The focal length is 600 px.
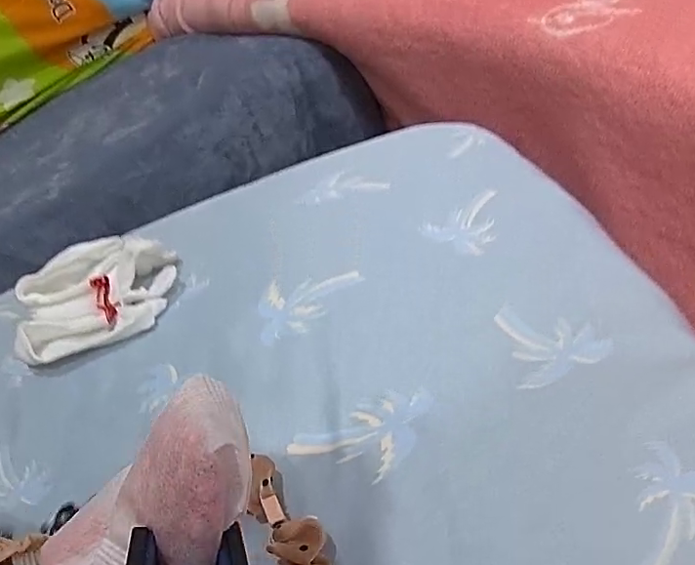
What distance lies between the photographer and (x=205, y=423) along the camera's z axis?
111mm

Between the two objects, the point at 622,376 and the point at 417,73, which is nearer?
the point at 622,376

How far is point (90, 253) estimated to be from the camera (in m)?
0.328

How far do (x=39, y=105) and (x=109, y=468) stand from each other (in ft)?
2.520

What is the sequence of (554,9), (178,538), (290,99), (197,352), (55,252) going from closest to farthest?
(178,538) → (197,352) → (554,9) → (55,252) → (290,99)

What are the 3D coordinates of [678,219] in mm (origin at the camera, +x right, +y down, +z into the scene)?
(222, -52, 358)

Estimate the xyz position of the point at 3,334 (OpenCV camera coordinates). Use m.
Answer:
(-0.224, 0.028, 0.351)

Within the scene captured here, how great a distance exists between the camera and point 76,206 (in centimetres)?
53.6

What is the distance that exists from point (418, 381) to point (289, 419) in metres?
0.055

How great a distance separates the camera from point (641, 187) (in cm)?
37.4

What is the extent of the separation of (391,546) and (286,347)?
111 mm

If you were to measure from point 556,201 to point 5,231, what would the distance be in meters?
0.478

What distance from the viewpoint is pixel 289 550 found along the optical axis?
181 mm

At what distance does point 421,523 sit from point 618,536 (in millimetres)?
69

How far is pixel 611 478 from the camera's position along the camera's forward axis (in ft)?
0.618

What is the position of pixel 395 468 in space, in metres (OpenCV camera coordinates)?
(0.019, 0.066, 0.212)

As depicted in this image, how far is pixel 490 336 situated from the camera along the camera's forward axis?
25.0cm

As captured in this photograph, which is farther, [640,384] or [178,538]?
[640,384]

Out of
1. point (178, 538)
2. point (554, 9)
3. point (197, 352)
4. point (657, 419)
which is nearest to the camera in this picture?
point (178, 538)

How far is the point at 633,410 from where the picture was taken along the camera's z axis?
0.677 ft

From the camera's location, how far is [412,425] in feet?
0.738

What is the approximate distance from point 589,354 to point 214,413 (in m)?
0.171

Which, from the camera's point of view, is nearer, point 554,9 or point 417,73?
point 554,9
